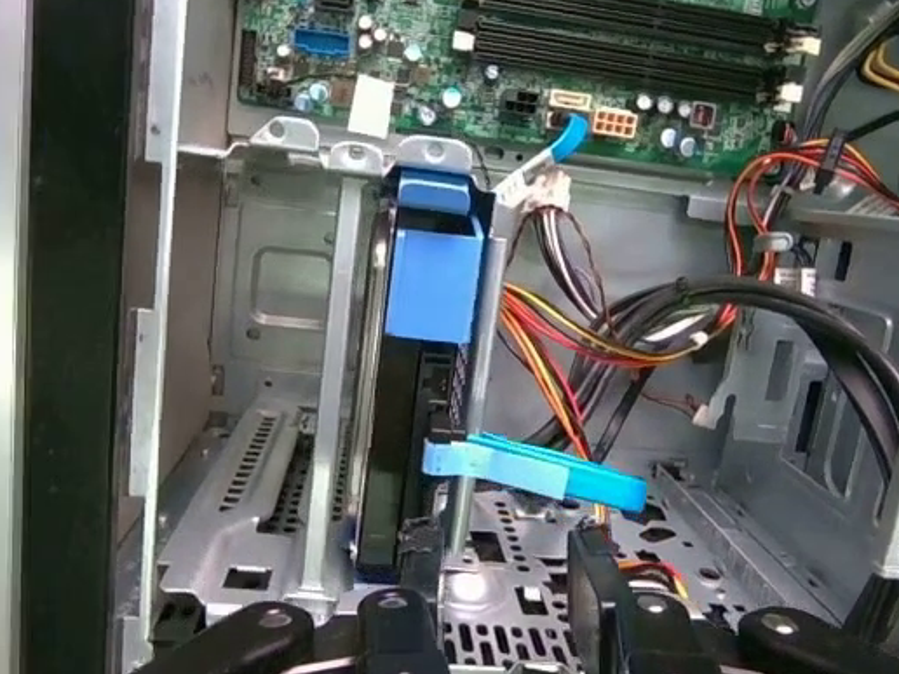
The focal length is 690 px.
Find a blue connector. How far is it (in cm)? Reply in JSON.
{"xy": [309, 40], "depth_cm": 28.5}
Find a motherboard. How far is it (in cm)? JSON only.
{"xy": [476, 7], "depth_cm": 28.0}
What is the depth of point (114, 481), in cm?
15.4
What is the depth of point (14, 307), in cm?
14.0
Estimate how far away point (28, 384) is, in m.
0.15
